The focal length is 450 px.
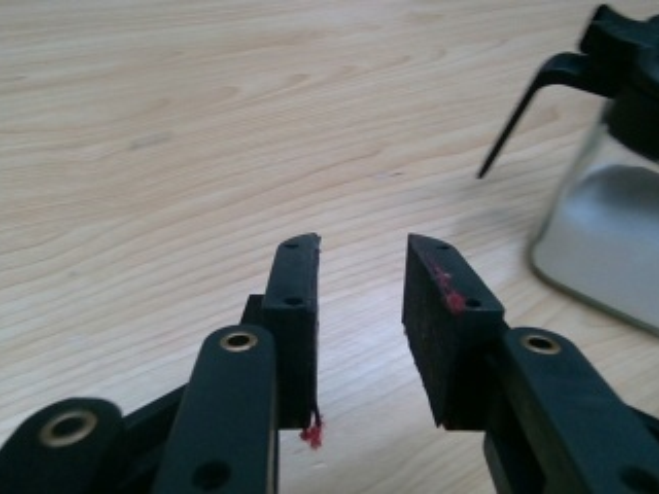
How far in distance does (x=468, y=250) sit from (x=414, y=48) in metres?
0.210

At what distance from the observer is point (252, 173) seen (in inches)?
8.82

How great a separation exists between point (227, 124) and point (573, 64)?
0.567 ft

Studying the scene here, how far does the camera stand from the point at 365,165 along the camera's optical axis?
236 millimetres

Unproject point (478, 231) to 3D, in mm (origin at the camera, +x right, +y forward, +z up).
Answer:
(69, 208, 7)

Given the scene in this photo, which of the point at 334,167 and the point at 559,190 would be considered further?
the point at 334,167

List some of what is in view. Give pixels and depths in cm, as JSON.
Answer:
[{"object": "container", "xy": [651, 206], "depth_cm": 15.1}]

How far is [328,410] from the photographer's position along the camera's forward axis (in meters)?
0.144

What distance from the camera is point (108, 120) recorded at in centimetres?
24.8

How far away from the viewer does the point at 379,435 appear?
140mm

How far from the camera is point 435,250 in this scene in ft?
0.311

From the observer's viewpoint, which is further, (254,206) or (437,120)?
(437,120)

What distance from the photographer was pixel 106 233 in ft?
0.621

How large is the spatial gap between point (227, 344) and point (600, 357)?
0.501 feet

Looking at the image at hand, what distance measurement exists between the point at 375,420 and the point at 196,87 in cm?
23.0

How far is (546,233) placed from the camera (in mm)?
180

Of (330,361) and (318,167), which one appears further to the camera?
(318,167)

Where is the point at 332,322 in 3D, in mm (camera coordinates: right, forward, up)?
(1, 168, -28)
